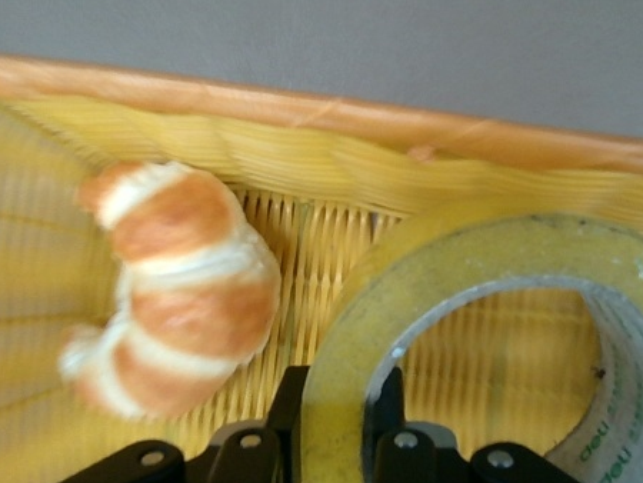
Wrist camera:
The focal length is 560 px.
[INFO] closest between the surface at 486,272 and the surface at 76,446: surface at 486,272
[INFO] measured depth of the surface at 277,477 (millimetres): 117
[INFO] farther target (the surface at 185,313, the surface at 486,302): surface at 486,302
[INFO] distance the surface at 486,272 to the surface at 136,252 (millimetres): 123
